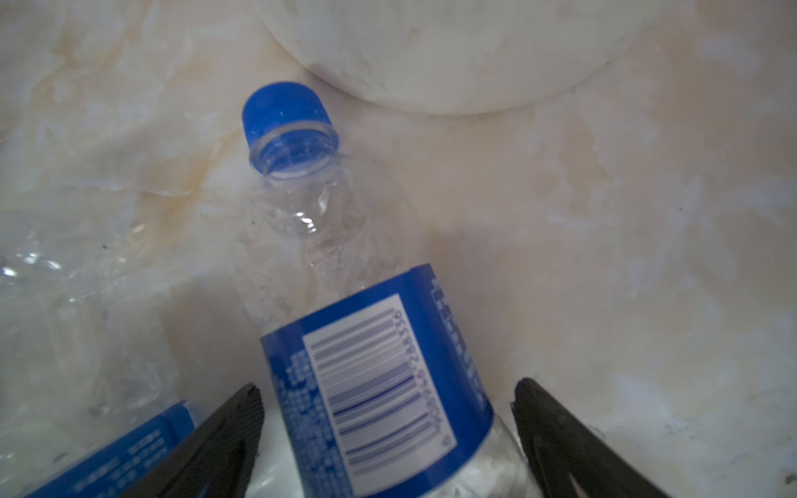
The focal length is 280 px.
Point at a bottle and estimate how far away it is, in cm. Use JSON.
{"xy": [394, 426], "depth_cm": 6.1}
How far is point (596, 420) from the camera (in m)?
0.109
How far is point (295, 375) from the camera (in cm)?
6.7
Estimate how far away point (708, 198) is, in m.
0.113
